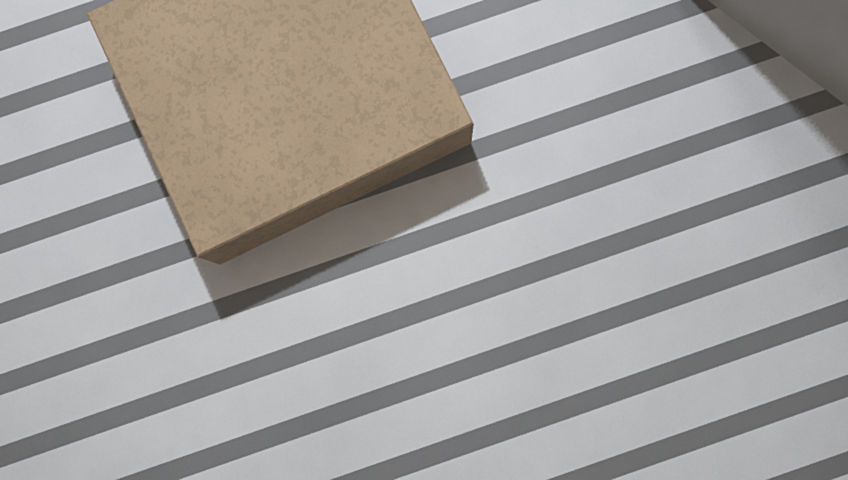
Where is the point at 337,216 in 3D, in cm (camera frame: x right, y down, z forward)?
(-3.8, -1.0, 39.7)

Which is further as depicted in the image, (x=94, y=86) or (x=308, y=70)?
(x=94, y=86)

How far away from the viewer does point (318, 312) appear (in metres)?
0.392

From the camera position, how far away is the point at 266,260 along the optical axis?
0.395 meters

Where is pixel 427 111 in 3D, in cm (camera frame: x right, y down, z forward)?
(0.1, -5.2, 36.3)

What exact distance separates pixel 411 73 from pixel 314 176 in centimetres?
5.8

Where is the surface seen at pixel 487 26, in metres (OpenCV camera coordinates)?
(0.029, -0.096, 0.405)

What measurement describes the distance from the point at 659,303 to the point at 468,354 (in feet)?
0.281

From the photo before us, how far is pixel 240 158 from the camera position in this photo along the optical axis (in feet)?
1.189

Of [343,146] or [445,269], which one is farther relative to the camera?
[445,269]

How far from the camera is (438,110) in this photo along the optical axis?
36.3 centimetres

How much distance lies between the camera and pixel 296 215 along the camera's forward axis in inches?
14.61

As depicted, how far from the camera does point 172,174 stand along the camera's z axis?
36.2cm

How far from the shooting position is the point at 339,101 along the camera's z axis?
36.4 cm

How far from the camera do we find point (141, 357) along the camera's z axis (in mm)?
392

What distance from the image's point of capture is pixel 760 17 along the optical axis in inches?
15.16

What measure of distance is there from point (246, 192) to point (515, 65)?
134mm

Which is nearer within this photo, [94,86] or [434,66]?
[434,66]

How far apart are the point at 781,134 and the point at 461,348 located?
6.69 inches

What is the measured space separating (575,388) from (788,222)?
118mm
